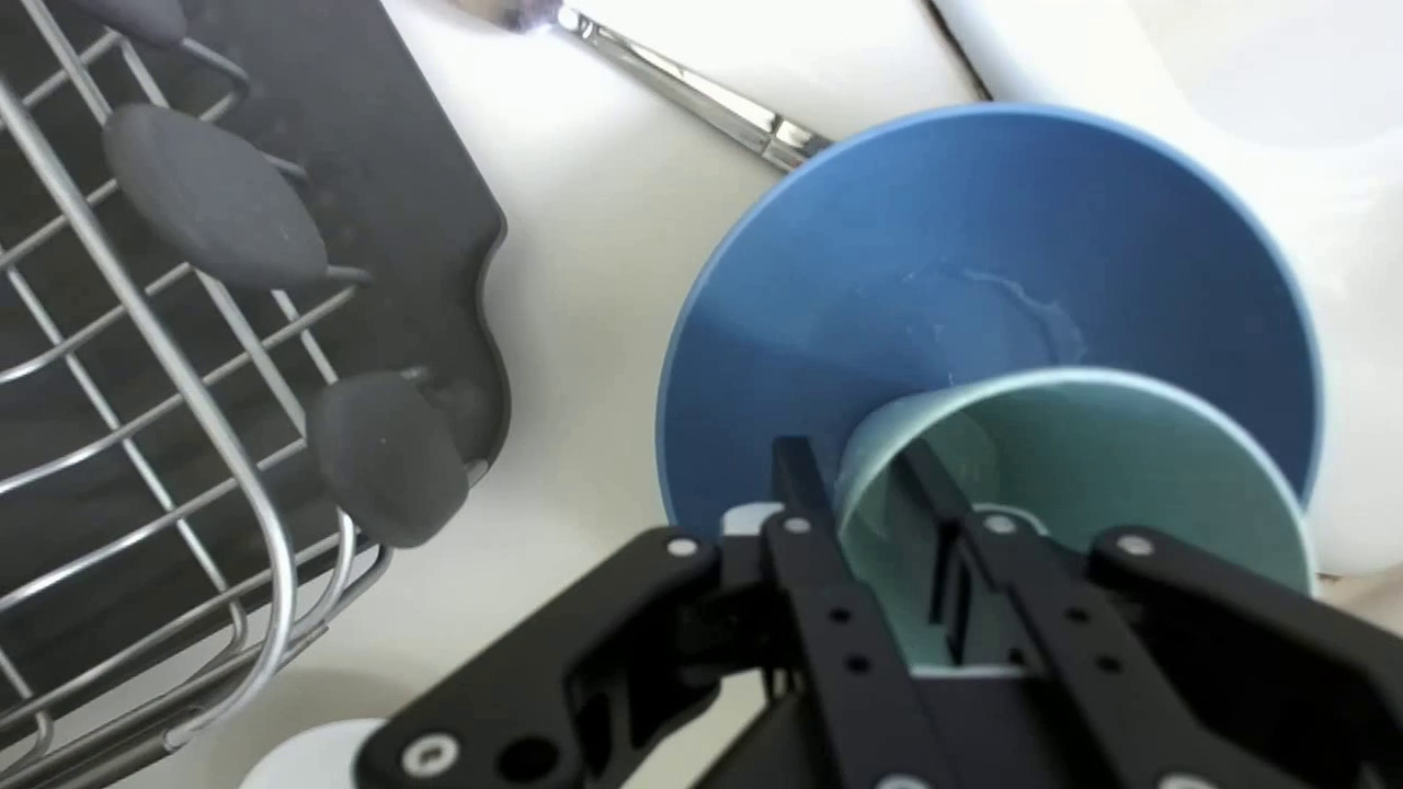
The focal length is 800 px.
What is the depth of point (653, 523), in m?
0.29
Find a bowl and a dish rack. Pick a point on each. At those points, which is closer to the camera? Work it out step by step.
Bowl: pixel (756, 362), depth ≈ 25.0 cm
Dish rack: pixel (198, 385), depth ≈ 17.7 cm
Depths: 17.7 < 25.0
Closer: dish rack
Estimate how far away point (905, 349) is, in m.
0.27
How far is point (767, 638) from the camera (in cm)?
10.6
